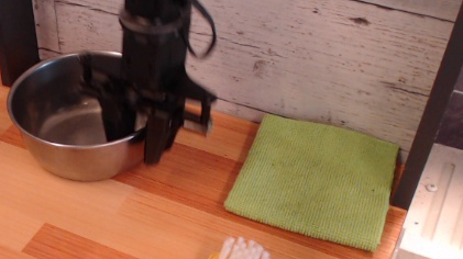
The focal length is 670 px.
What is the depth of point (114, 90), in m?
0.462
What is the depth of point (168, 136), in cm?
45.9
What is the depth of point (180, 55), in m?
0.459
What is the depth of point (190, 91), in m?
0.440
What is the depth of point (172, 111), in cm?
44.7
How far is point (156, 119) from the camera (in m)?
0.453
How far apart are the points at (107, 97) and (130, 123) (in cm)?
4.4
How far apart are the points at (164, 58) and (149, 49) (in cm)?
1.3
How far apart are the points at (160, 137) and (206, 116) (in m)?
0.036
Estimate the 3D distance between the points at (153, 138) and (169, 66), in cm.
5.1
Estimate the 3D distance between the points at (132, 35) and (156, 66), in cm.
2.5
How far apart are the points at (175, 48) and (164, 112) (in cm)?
4.3
